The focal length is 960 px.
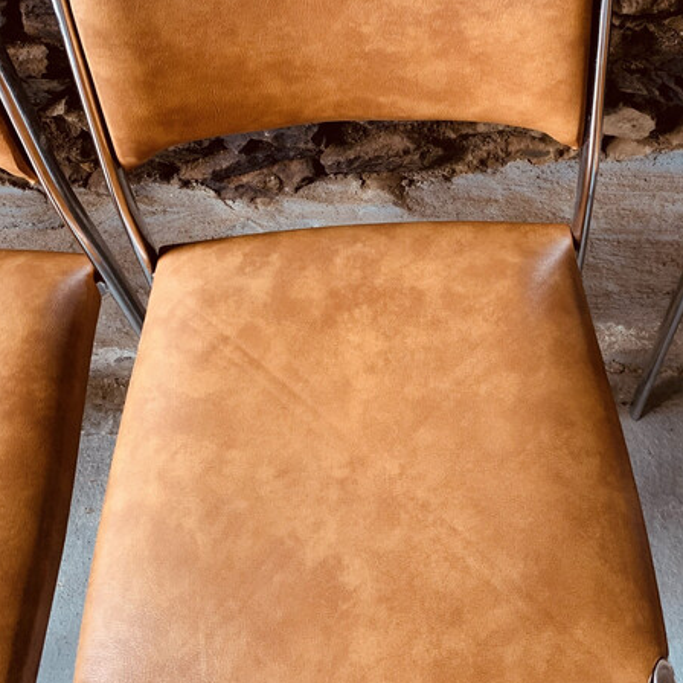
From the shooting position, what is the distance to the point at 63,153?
132 cm

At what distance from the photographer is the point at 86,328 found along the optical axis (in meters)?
0.95

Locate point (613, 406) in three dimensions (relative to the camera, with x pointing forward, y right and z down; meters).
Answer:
(0.84, 0.24, 0.06)

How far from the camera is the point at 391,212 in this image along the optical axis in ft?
4.48

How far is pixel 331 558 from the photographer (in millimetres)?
775

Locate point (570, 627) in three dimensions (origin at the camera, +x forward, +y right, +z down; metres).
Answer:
(0.72, 0.17, 0.21)

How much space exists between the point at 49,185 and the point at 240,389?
0.26m

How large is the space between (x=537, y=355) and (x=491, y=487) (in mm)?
131

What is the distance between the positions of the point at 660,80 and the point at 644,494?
1.83ft

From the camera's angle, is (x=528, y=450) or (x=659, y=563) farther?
(x=659, y=563)

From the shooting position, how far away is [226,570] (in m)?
0.78

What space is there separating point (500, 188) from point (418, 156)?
0.42 ft

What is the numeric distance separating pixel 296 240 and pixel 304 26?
226 mm

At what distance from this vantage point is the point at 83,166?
134 centimetres

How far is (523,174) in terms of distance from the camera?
1.31 metres

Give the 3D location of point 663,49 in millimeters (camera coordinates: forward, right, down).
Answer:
(1131, 398, -361)

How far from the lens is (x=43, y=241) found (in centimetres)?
145

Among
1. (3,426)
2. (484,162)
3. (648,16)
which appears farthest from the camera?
(484,162)

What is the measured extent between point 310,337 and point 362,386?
2.8 inches

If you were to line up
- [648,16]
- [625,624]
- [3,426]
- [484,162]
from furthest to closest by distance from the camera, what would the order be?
[484,162] → [648,16] → [3,426] → [625,624]

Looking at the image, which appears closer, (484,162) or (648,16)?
(648,16)

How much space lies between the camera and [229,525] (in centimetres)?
80

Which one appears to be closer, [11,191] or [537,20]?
[537,20]
